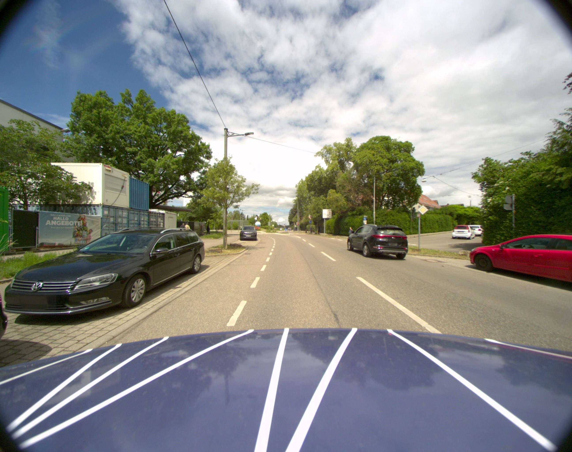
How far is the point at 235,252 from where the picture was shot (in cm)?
1238

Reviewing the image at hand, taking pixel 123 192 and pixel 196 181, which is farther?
pixel 196 181

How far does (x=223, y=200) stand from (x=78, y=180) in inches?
396

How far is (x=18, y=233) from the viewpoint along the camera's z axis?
30.8 feet

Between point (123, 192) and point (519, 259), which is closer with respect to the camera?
point (519, 259)

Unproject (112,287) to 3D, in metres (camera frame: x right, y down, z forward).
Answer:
(-3.04, 1.03, 3.50)

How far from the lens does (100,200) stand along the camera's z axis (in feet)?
44.7

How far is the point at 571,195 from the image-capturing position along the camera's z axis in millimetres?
8146

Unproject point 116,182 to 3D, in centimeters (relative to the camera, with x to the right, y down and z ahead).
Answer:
(-1265, -341, 1487)

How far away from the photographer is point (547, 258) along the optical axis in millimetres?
5354

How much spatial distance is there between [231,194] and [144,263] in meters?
8.35

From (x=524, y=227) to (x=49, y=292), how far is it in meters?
16.1

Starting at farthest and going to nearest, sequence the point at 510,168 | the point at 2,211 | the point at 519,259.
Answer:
the point at 510,168
the point at 2,211
the point at 519,259

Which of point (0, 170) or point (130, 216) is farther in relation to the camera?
point (130, 216)

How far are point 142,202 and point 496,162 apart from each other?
26323 mm

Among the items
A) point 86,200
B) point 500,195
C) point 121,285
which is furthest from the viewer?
point 86,200

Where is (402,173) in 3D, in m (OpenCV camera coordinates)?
(15.98, -7.55, 27.86)

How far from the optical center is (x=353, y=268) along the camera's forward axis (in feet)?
25.5

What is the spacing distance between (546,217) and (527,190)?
1684mm

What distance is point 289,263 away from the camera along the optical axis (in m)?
9.18

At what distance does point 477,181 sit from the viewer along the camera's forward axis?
1204 cm

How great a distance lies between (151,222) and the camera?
18.9m

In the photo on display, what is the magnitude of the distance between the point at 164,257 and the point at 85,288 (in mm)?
1531
